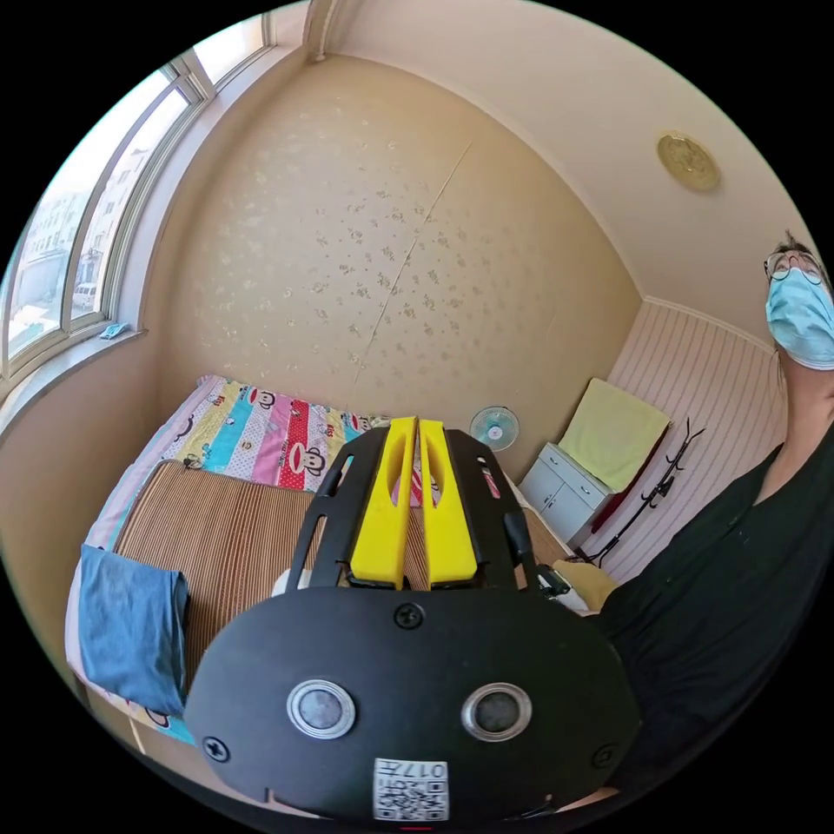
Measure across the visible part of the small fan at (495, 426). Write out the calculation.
Actual size ~ 40.0 cm
Edge pixels: (477, 414), (515, 439)
Apparent size = sqrt((515 - 477)**2 + (439 - 414)**2) = 45 px
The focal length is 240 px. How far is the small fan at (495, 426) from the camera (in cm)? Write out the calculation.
Depth = focal length * actual size / apparent size = 240 * 40.0 / 45 = 213.3 cm
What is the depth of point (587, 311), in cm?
222.6
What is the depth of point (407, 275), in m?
1.543
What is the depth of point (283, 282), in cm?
129.8
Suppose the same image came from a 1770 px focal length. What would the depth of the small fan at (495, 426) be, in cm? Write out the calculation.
Depth = focal length * actual size / apparent size = 1770 * 40.0 / 45 = 1573.3 cm
